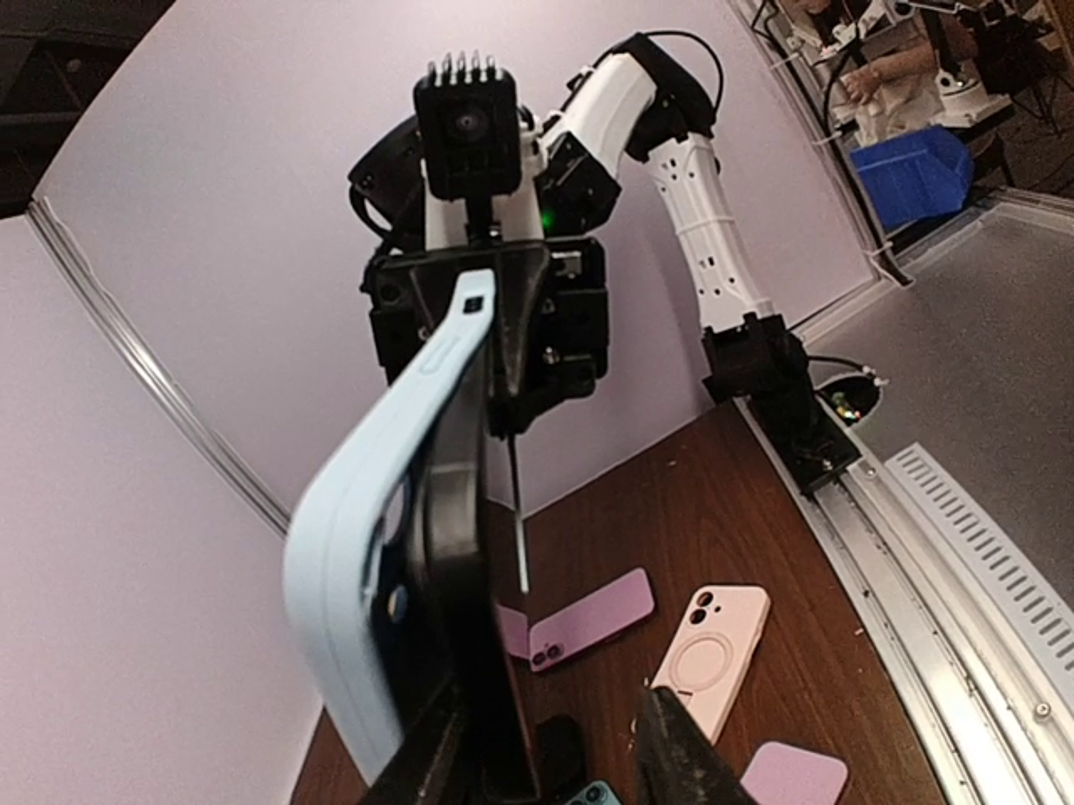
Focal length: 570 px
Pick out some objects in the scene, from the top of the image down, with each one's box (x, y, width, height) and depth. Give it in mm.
1. blue plastic bin: [851, 126, 122, 102]; 695 mm
2. pink phone case: [529, 569, 125, 104]; 538 mm
3. pink phone case: [651, 585, 119, 158]; 411 mm

